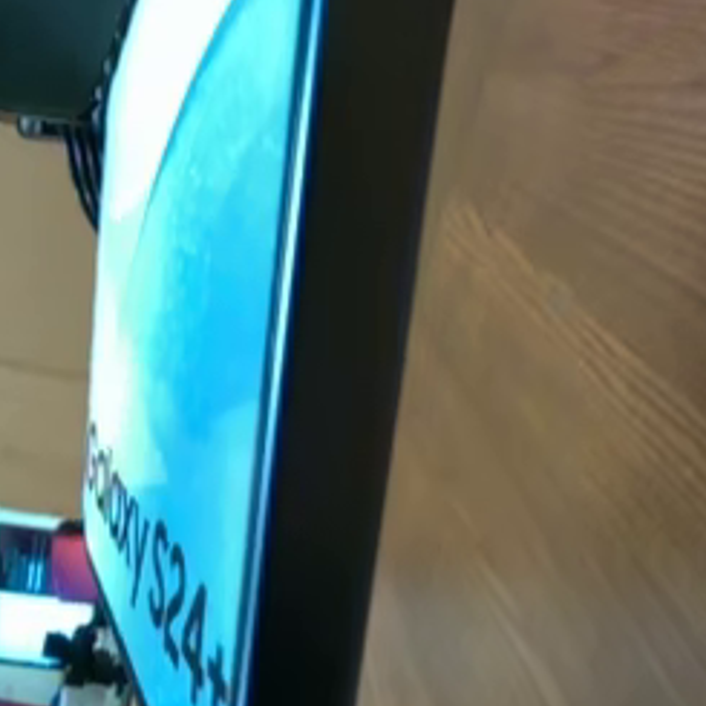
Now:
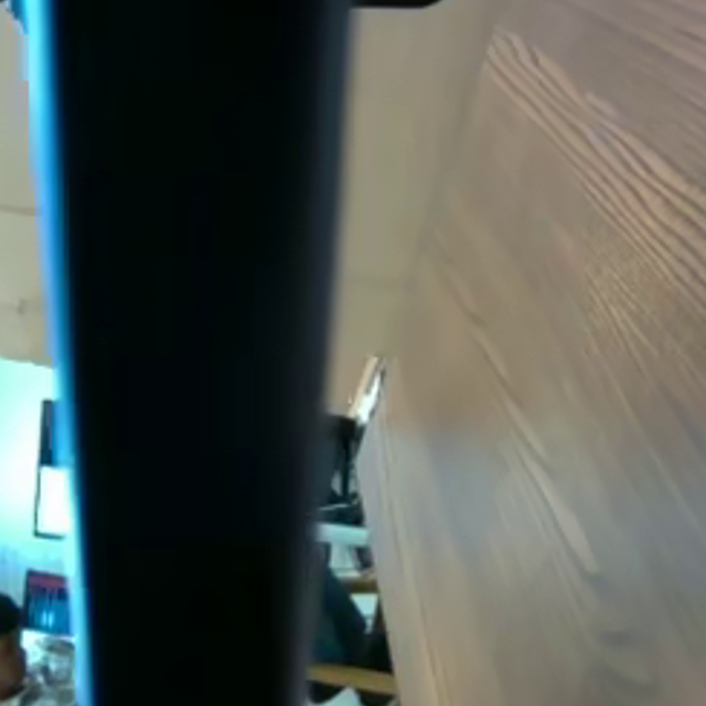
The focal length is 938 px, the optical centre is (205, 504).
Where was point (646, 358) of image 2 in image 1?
[619, 532]
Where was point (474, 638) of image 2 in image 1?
out of view
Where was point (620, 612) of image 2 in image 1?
out of view
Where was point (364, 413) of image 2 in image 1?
hidden
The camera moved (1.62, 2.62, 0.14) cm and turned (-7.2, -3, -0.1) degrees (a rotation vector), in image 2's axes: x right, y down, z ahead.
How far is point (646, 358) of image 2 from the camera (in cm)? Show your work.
In image 1: (619, 532)
Lens distortion: small
Corrected for the turn = (619, 532) rotated by (7.2, 3, 0.1) degrees = (681, 414)
Parallax in y = 414 - 358 = 56 px
Pixels from centre = 414 - 504 = -90 px
Depth = (focal length * move down - pixels from centre * move ahead) / parallax = (938 * 2.62 - (-90) * 0.14) / 56 = (2457.56 - (-12.6)) / 56 = 2470.16 / 56 = 44.1 cm
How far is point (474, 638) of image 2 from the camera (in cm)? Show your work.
In image 1: out of view, so can't triangulate
Depth by eye ≈ 59.4 cm
